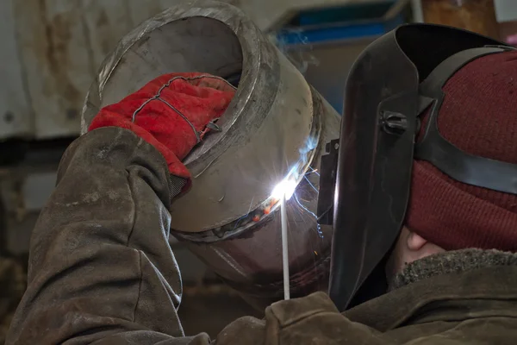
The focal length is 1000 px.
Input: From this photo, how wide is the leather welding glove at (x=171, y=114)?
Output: Best guess: 15 centimetres.
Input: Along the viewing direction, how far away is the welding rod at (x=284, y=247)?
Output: Roughly 133 centimetres from the viewpoint.
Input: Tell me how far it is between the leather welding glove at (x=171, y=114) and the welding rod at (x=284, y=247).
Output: Around 23 centimetres.
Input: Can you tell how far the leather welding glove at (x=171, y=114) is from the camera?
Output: It's 128 centimetres away.
